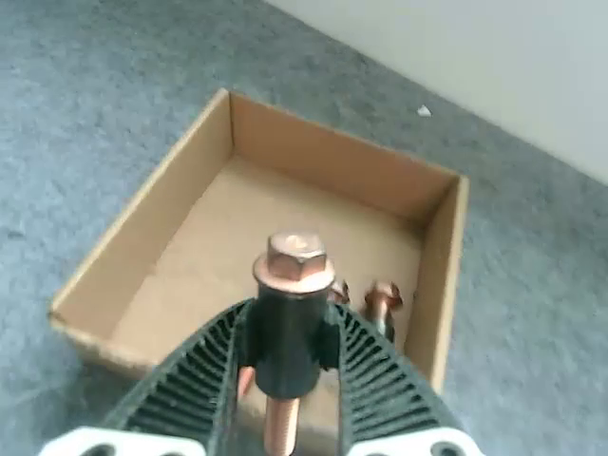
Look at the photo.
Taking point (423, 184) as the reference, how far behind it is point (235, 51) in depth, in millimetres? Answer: 106 millimetres
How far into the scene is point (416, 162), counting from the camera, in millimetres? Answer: 245 millimetres
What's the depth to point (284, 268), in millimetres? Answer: 104 millimetres
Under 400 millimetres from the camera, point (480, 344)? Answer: yes
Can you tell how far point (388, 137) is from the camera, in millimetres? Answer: 329 millimetres
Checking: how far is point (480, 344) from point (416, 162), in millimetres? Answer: 108 millimetres
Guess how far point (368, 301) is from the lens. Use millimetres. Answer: 230 millimetres
